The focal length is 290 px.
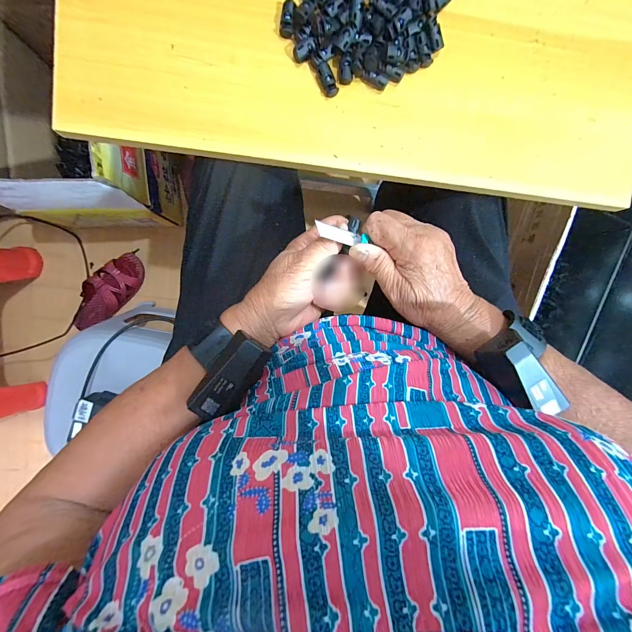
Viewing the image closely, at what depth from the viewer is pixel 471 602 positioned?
10.4 centimetres

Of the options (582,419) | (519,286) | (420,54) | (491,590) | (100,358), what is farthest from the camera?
(519,286)

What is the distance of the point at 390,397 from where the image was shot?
192 millimetres

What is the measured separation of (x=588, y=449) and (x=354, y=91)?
33.7 centimetres

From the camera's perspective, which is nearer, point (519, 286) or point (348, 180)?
point (348, 180)

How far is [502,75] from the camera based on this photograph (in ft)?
0.991

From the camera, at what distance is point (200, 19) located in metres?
0.279

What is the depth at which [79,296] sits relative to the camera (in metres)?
0.754

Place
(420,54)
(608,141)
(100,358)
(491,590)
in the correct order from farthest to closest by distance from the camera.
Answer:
(100,358), (608,141), (420,54), (491,590)

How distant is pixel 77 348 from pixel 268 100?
0.481 meters

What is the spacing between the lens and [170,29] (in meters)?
0.279

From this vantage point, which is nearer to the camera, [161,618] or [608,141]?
[161,618]

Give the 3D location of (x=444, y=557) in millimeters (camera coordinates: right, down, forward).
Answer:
(51, 95, 115)

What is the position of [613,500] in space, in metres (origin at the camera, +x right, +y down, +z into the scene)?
(0.126, 0.078, 0.123)

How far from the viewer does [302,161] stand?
0.297 metres

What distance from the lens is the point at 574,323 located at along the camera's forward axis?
753 millimetres

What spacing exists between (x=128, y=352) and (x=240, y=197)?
399 mm

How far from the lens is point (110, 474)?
216 mm

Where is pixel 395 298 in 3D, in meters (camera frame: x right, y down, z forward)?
(0.069, -0.015, 0.256)

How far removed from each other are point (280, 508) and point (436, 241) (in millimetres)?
218

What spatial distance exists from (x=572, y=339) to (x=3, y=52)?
1414mm

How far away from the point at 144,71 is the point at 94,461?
34.7 cm

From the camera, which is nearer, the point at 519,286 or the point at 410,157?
the point at 410,157
